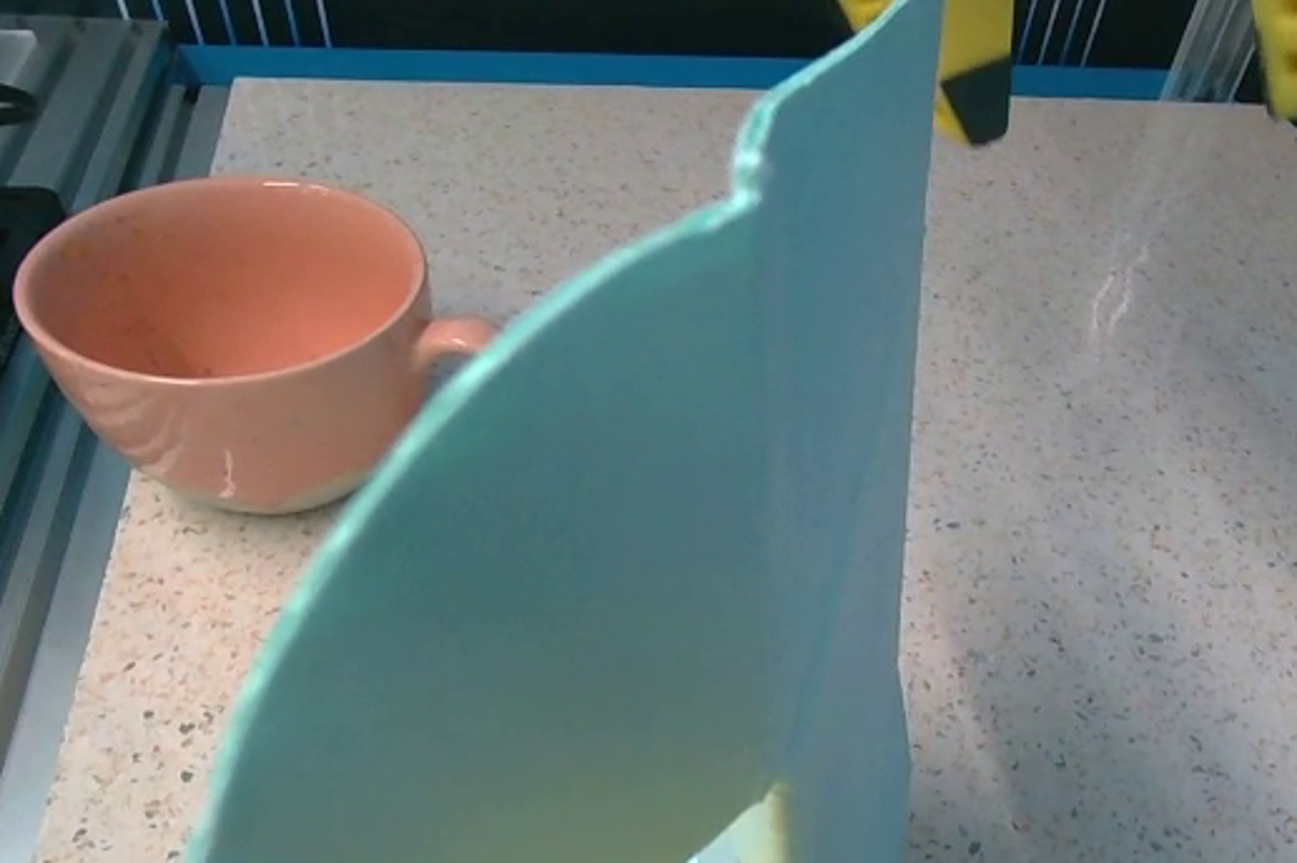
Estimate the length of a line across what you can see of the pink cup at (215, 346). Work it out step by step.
True size: about 11.8 cm
Edges: (115, 447), (365, 197)
Size in the image = sqrt((365 - 115)^2 + (447 - 197)^2) = 354 px
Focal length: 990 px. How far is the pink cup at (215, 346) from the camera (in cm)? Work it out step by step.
Depth = focal length * true size / size in the image = 990 * 11.8 / 354 = 33.0 cm
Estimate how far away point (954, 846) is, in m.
0.292
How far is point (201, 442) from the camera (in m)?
0.289
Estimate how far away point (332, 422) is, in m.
0.301
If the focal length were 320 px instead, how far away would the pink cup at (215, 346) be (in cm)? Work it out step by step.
Depth = focal length * true size / size in the image = 320 * 11.8 / 354 = 10.7 cm
